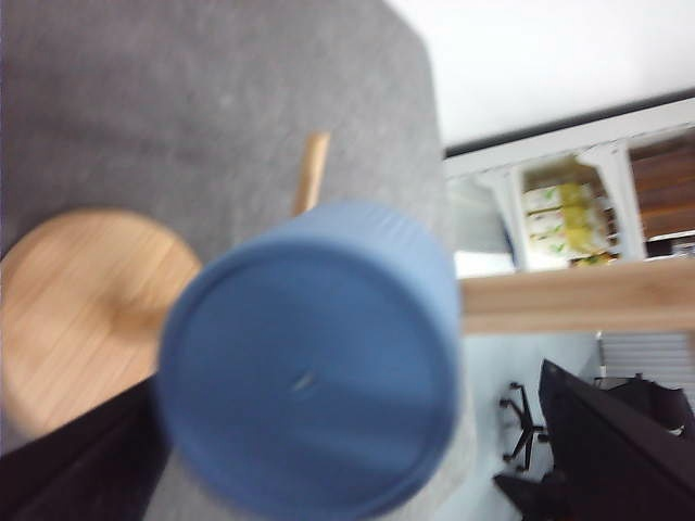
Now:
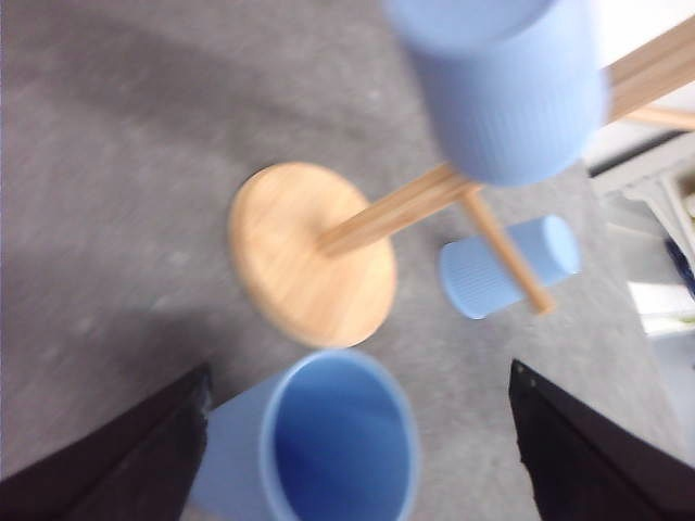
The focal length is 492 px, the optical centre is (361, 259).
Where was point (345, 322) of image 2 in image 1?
hidden
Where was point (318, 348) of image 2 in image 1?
hidden
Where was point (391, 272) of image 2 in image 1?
hidden
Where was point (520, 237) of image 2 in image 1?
hidden
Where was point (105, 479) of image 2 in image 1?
on the gripper
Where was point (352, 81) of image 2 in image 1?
[198, 83]
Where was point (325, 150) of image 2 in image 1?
[145, 183]
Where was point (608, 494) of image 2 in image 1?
on the gripper
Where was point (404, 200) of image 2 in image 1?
hidden
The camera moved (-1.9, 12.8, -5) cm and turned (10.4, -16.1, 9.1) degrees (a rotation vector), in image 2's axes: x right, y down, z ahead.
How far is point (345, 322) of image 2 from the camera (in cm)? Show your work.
Same point in image 1: hidden, so can't triangulate
Estimated depth ≈ 36.8 cm
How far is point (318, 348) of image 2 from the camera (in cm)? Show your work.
Same point in image 1: hidden, so can't triangulate
Estimated depth ≈ 35.7 cm
